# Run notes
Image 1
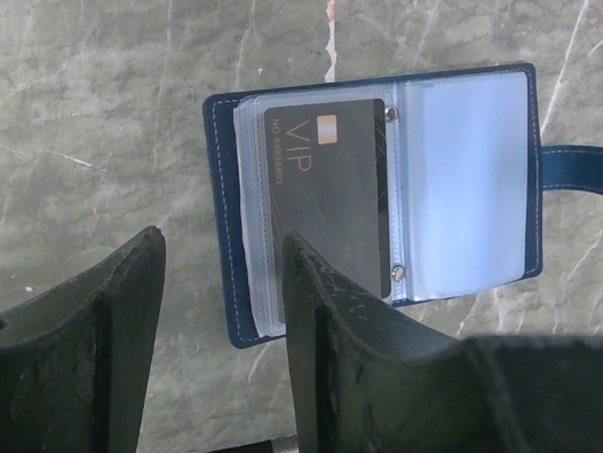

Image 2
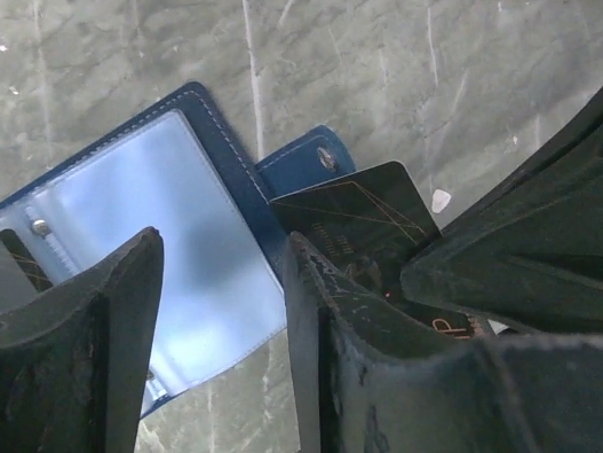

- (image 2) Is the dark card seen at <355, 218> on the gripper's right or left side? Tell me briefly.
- Right, I think.
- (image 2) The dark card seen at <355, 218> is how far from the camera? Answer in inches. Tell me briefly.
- Estimated at 6.3 inches.
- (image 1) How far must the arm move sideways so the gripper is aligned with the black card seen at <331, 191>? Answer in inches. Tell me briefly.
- About 1.6 inches to the right.
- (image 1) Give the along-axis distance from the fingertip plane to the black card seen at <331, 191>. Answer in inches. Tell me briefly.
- 1.6 inches along the approach axis.
